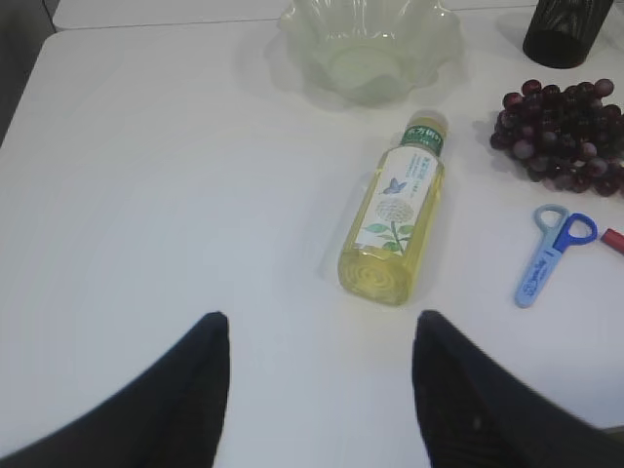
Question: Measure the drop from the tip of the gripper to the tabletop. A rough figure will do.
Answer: Approx. 0.24 m.

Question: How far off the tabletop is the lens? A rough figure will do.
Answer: Approx. 0.35 m.

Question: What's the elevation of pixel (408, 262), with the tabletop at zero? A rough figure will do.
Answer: Approx. 0.06 m.

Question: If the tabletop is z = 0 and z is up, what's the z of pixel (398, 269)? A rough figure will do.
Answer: Approx. 0.05 m.

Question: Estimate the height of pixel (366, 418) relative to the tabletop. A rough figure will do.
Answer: Approx. 0.00 m.

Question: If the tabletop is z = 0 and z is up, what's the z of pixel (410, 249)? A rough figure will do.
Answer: Approx. 0.06 m.

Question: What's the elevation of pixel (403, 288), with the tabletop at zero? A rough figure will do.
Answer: Approx. 0.03 m.

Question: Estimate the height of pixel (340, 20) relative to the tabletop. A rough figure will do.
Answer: Approx. 0.03 m.

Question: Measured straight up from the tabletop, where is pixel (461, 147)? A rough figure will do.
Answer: Approx. 0.00 m.

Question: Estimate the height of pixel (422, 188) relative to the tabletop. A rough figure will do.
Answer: Approx. 0.06 m.

